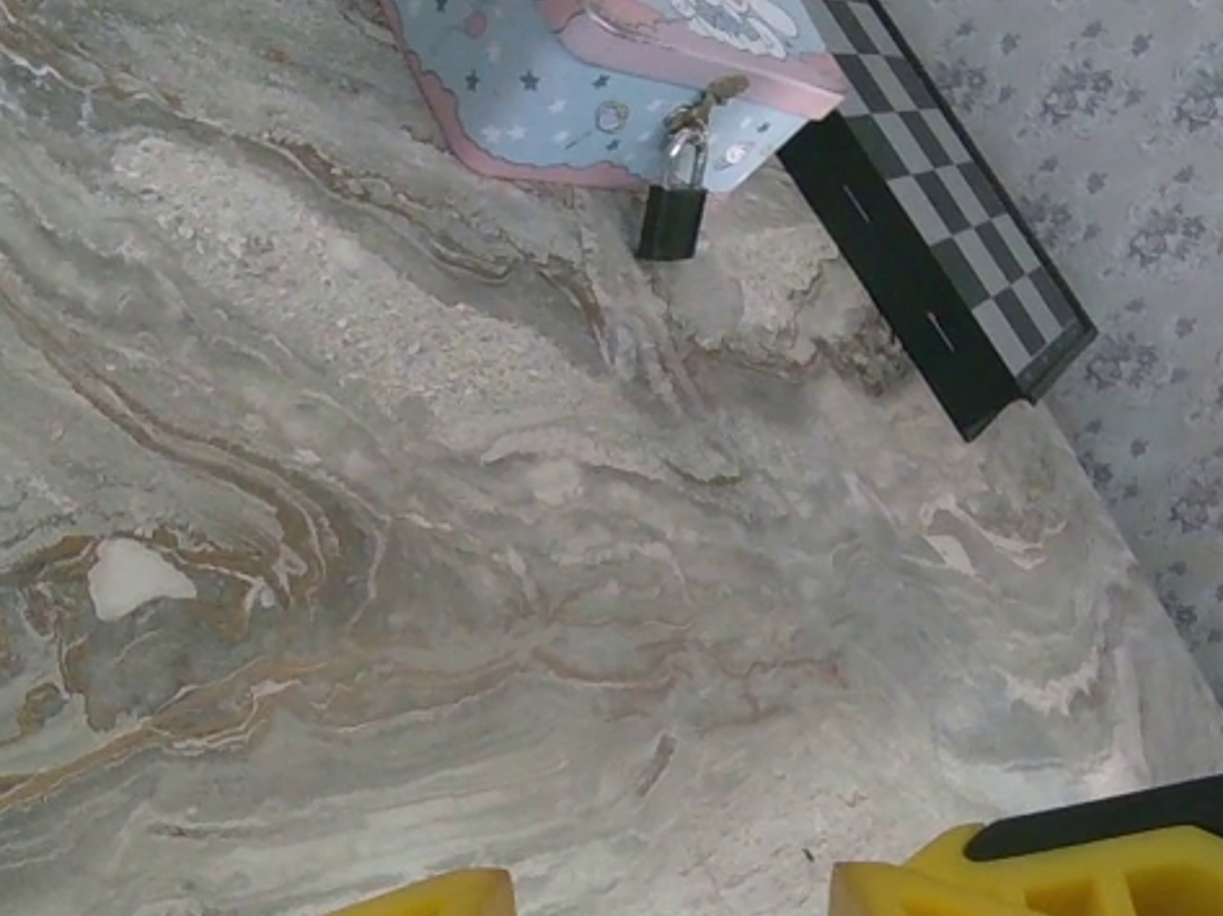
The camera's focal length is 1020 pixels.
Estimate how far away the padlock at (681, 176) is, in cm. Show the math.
Physical size: about 5.5 cm
Edges: (664, 259), (694, 115)
Size in pixels = sqrt((694 - 664)^2 + (259 - 115)^2) = 147 px
Depth = focal length * physical size / size in pixels = 1020 * 5.5 / 147 = 38.2 cm
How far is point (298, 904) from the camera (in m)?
0.212
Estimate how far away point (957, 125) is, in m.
0.646
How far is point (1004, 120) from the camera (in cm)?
71.2
